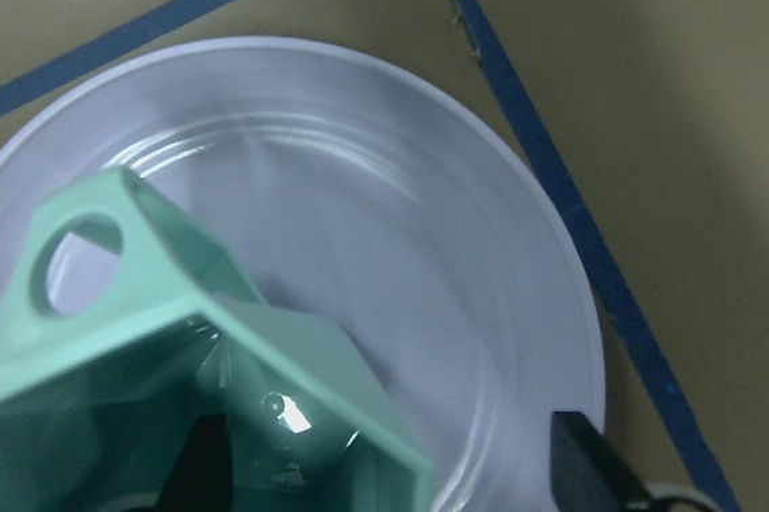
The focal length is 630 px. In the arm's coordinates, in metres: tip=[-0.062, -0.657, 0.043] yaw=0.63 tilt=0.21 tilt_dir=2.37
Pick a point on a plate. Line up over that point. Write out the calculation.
Plate: at (367, 201)
Where the gripper would land: (385, 408)
Gap right in the picture: about -0.004 m
Gap up in the picture: about 0.065 m
Picture right, in the arm's axes = (cos(yaw), sin(yaw)) = (cos(0.63), sin(0.63)) = (0.808, 0.589)
Picture up, in the arm's axes = (-sin(yaw), cos(yaw)) = (-0.589, 0.808)
Move = gap right * picture right + gap up * picture up = -0.004 * (0.808, 0.589) + 0.065 * (-0.589, 0.808) = (-0.042, 0.050) m
New position = tip + move = (-0.062, -0.657) + (-0.042, 0.050) = (-0.104, -0.607) m
Length of the move = sqrt((-0.042)^2 + 0.050^2) = 0.065 m
Lined up already (within 0.02 m)? 0.065 >= 0.02, so no
